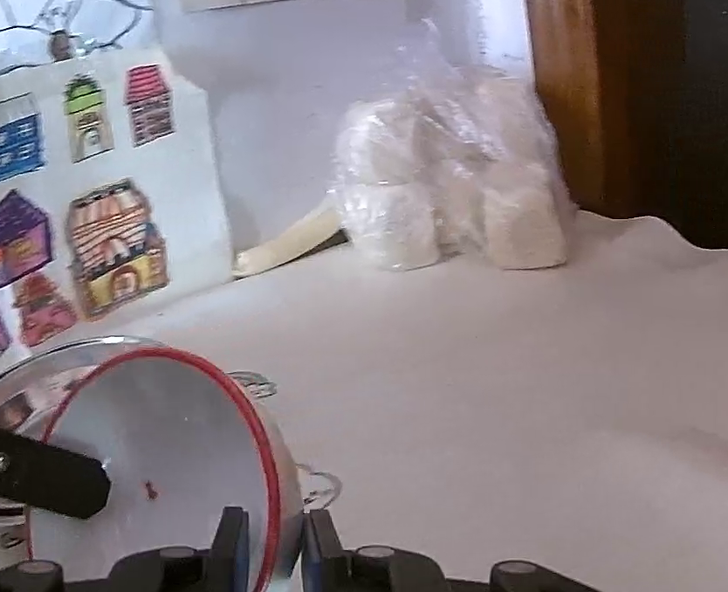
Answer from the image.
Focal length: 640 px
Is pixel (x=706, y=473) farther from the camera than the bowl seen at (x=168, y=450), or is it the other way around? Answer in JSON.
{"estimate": "pixel (x=706, y=473)"}
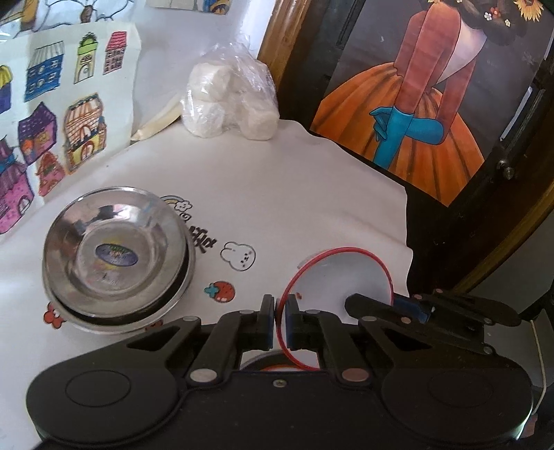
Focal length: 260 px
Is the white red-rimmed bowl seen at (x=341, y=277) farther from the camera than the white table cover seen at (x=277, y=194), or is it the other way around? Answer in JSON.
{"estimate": "white table cover"}
